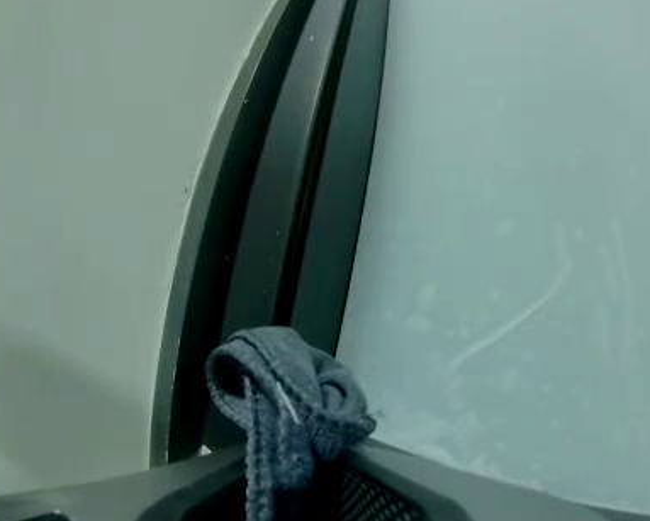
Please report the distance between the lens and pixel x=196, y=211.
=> 16.6 cm
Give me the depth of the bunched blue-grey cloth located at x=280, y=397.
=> 7.5 cm
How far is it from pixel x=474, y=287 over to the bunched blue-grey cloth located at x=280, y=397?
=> 13.8 cm
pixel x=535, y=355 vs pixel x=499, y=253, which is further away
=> pixel x=499, y=253
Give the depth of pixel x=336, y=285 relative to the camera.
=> 18.7 cm
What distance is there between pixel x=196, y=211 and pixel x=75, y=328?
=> 11.6 cm
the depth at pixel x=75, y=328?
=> 12.3 cm
